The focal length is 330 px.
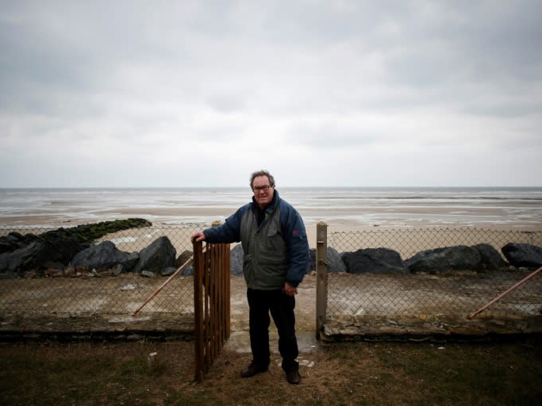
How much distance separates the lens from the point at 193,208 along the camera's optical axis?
34.5 meters

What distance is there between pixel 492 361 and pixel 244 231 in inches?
130

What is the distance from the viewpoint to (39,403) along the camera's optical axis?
317 cm

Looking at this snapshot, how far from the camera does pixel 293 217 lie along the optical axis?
337 cm

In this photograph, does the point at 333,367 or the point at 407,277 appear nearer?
the point at 333,367

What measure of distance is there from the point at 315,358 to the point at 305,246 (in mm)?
1639

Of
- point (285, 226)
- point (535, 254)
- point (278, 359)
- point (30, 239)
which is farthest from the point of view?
point (30, 239)

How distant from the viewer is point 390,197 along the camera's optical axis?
196 ft

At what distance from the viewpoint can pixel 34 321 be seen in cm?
446

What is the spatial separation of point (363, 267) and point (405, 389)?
4986mm

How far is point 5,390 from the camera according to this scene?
10.9ft

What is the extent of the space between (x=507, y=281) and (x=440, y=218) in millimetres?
16320

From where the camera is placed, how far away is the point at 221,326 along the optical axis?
4.15 metres

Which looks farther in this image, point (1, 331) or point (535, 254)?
point (535, 254)

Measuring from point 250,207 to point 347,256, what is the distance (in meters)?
5.76

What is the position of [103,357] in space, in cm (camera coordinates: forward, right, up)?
(398, -208, -192)

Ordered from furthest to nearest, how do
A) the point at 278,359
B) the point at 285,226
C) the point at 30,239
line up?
the point at 30,239, the point at 278,359, the point at 285,226

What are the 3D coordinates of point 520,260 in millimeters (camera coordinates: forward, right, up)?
(8371, 6234, -1449)

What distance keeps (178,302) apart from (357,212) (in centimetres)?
2290

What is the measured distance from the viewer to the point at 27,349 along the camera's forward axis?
4105mm

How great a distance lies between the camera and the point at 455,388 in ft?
11.3

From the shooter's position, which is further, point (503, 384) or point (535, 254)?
point (535, 254)

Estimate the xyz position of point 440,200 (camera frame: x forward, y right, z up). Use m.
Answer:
(48.65, 24.86, 0.37)
